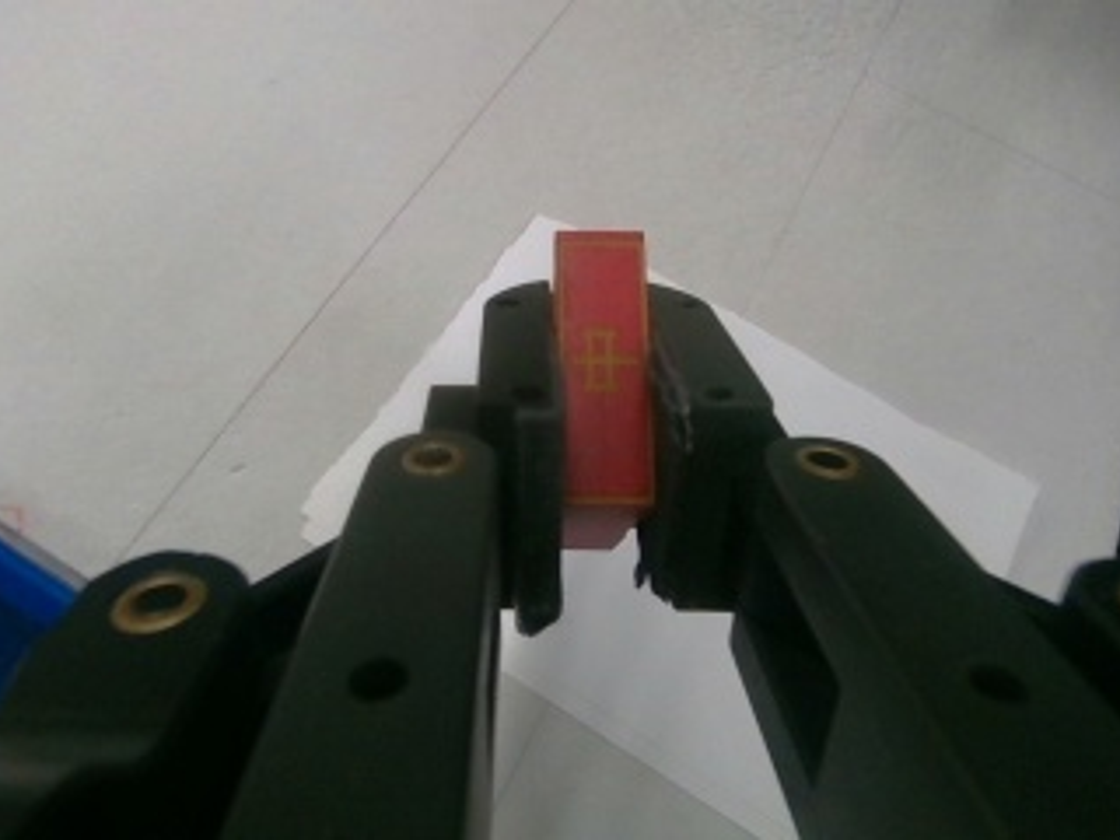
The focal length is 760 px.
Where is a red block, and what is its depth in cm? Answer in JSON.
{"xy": [600, 253], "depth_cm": 10.4}
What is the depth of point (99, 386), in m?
0.171
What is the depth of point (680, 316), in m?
0.105
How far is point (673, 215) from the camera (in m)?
0.211
